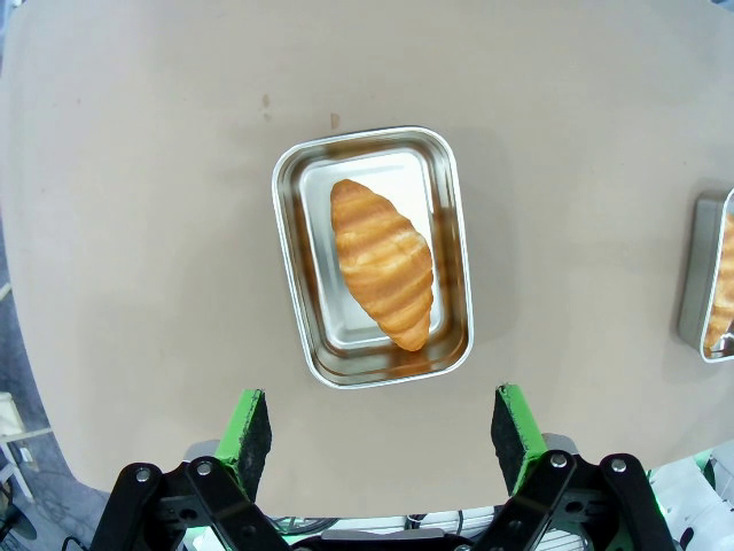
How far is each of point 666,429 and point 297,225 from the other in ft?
1.618

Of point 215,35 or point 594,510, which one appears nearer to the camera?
point 594,510

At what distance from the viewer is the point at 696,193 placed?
326mm

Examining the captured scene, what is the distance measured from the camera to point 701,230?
31.9cm

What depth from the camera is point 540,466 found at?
86 millimetres

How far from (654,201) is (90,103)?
541 millimetres

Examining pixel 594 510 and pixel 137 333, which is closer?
pixel 594 510

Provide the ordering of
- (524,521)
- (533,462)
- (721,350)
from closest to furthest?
1. (524,521)
2. (533,462)
3. (721,350)

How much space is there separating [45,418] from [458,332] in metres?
1.888

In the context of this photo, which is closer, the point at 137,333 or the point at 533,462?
the point at 533,462

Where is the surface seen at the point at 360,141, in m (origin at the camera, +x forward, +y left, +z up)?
(0.302, 0.005, 0.105)

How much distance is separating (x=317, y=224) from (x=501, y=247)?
15.6cm

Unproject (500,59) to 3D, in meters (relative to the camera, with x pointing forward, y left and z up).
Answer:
(0.299, -0.111, 0.184)

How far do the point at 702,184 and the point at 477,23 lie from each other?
283mm

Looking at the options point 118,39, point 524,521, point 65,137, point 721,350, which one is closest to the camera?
point 524,521

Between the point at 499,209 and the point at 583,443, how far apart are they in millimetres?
282

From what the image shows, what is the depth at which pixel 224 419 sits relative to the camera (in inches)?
14.99

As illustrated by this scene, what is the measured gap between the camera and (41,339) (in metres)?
0.359

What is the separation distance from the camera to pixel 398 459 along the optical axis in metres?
0.395

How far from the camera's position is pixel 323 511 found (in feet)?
1.356

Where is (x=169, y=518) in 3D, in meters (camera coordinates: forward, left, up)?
(0.087, 0.051, -0.061)

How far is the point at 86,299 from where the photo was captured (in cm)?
34.8

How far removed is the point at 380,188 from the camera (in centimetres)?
32.4
